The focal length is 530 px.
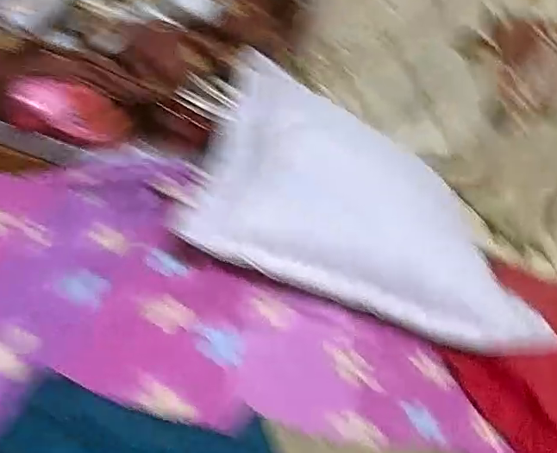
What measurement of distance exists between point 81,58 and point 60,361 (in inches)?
17.44

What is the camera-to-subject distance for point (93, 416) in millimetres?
299

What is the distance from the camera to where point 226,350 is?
433 millimetres

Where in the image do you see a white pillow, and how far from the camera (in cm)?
(350, 217), 57.0 cm

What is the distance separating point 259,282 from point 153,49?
347 millimetres

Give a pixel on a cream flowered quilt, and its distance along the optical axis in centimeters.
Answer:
(522, 2), 71.5 centimeters

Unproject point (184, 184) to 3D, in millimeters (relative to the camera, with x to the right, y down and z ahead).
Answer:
(-111, -52, 634)

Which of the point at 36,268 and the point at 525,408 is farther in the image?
the point at 525,408

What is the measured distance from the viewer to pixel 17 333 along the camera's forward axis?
1.180 feet

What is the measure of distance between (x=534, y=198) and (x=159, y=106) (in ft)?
2.090

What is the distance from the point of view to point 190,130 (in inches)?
27.65

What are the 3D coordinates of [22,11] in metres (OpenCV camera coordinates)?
(-0.318, -0.308, 0.619)

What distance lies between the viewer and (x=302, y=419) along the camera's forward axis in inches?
15.95

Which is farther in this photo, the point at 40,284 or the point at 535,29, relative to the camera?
the point at 535,29

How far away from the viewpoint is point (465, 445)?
1.514 feet

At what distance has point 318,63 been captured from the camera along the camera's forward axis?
0.813 meters

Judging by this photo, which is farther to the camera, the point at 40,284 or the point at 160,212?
the point at 160,212

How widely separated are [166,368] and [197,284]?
0.113m

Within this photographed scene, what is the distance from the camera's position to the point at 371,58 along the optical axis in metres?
0.820
